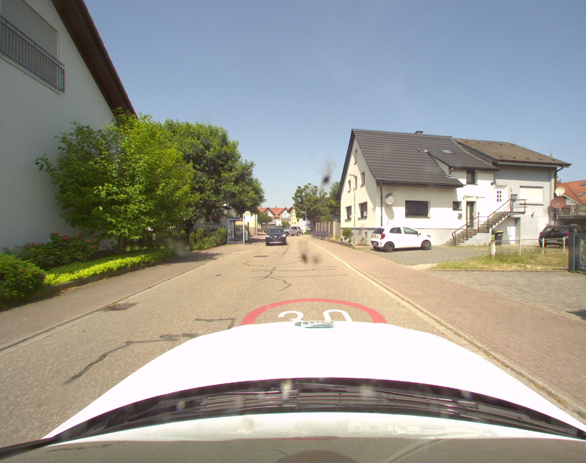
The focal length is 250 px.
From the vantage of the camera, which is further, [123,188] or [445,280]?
[123,188]

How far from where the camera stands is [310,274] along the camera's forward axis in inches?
315

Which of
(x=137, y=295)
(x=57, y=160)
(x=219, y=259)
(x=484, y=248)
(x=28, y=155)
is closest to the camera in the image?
(x=137, y=295)

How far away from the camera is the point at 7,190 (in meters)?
7.67

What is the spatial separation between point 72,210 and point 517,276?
50.8ft

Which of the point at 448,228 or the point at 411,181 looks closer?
the point at 411,181

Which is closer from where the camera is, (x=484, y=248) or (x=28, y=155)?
(x=28, y=155)

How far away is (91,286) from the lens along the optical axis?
6864mm

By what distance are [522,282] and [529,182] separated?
17.7 metres

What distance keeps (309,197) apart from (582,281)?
43.4 m

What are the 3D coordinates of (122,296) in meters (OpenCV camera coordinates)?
(-3.90, 1.46, 6.03)

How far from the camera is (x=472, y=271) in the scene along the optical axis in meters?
7.72

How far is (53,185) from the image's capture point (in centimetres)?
916

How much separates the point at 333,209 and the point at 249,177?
29502 mm

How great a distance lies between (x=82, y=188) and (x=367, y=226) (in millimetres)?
15840

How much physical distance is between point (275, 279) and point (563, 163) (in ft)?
79.7

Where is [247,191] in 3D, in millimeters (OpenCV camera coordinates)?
(-4538, -4043, 25850)

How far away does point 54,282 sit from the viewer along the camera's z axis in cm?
659

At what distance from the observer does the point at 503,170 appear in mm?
17633

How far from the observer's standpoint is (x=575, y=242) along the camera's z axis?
7589 mm

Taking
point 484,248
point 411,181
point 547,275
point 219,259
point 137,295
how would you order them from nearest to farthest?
point 137,295
point 547,275
point 219,259
point 484,248
point 411,181

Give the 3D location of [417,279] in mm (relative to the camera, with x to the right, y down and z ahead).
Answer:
(3527, 1319, 6687)

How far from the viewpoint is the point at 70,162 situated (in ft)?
31.5
